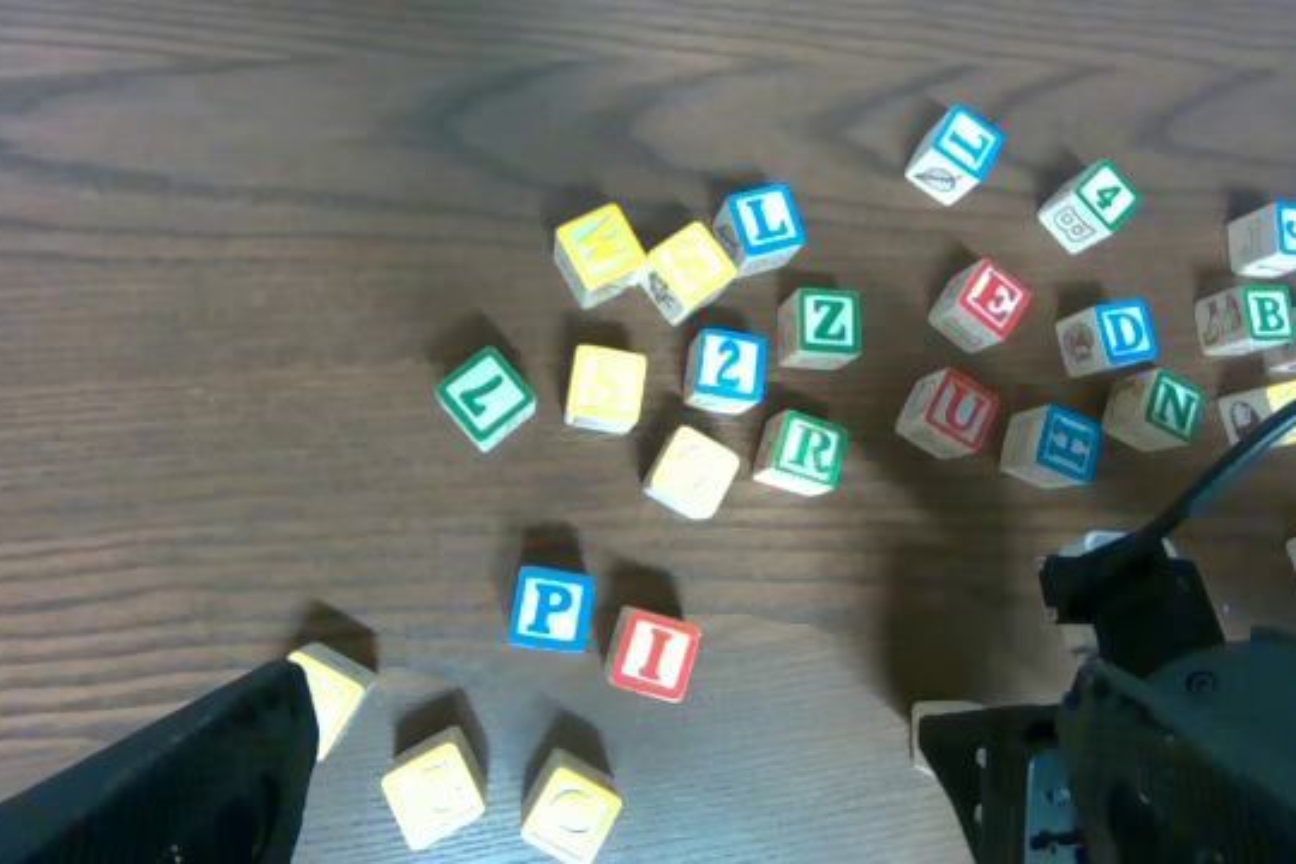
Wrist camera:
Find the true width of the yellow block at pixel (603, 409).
About 3 centimetres.
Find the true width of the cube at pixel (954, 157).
About 4 centimetres.
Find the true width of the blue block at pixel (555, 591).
About 3 centimetres.
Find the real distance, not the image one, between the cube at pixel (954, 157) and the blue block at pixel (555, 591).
About 28 centimetres.
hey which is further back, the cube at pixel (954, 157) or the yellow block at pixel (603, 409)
The cube.
